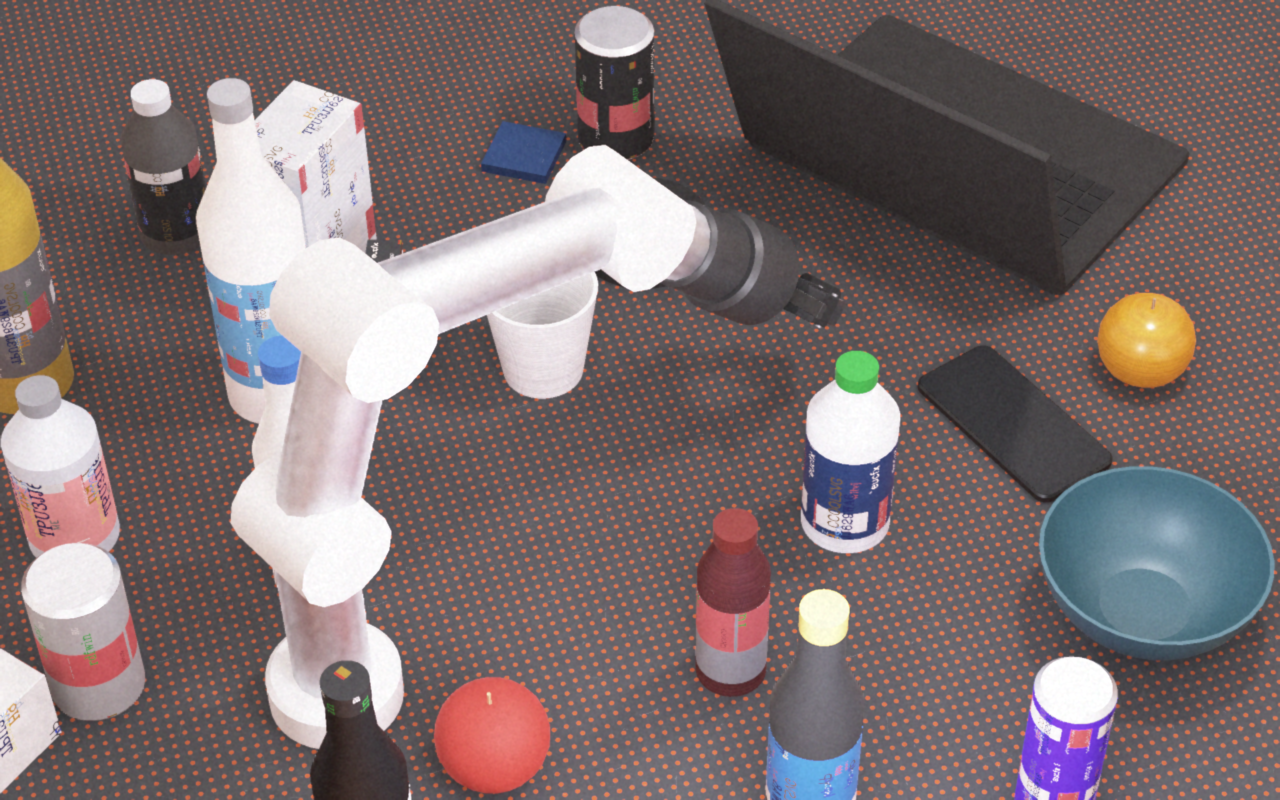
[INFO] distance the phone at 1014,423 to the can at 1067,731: 0.39 m.
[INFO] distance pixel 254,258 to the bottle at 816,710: 0.55 m.
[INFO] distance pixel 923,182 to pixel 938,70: 0.24 m.
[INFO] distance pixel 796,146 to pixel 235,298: 0.52 m.
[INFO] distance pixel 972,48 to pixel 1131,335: 0.44 m.
